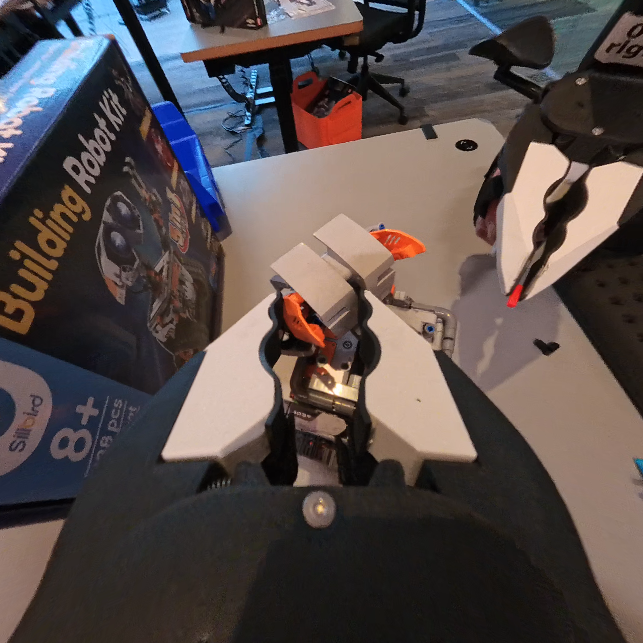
depth reading for the point at (501, 391): 10 inches
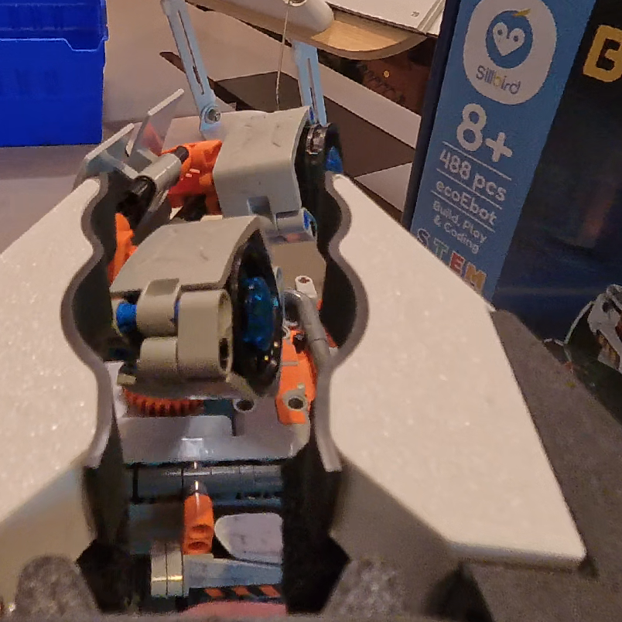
depth reading for the point at (542, 274): 11 inches
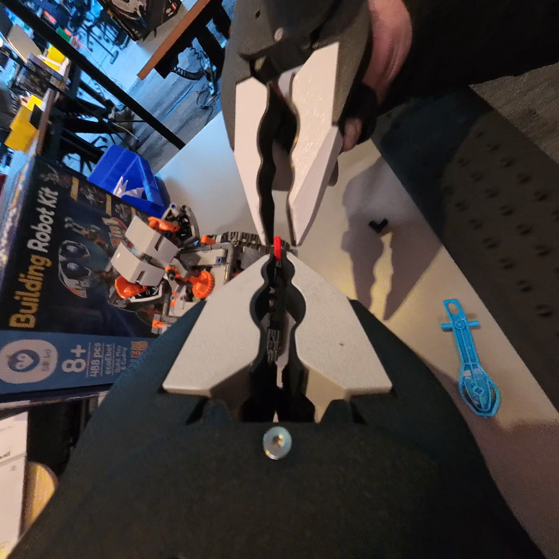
depth reading for the point at (427, 355): 9 inches
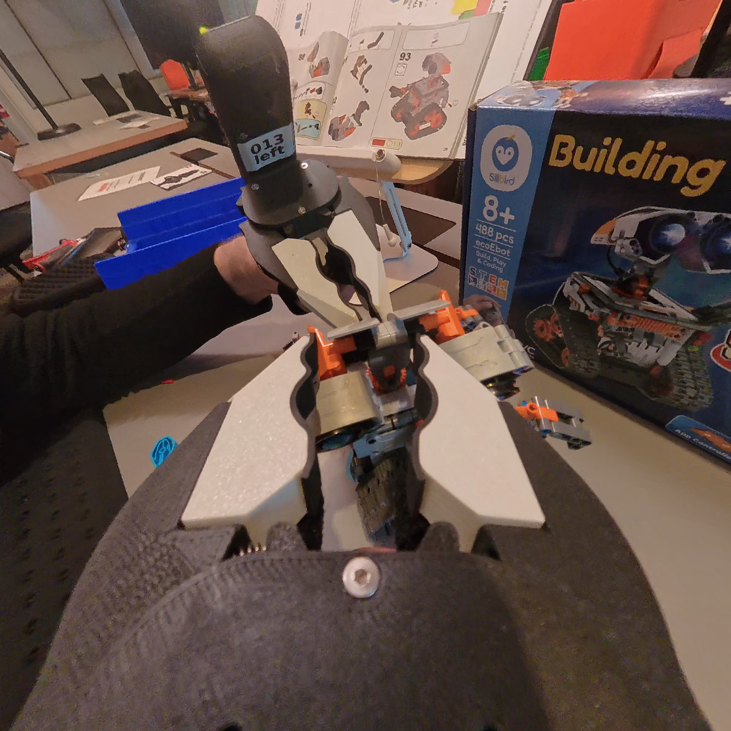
depth reading for the point at (598, 73): 45 inches
